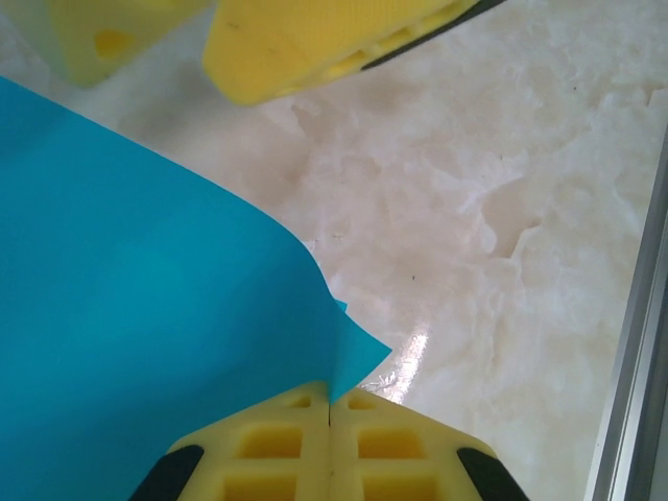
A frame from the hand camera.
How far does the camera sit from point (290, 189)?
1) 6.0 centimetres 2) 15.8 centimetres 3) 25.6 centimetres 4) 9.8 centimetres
2
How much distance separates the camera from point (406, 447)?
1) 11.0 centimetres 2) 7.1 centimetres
2
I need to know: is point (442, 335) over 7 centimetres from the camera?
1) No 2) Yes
2
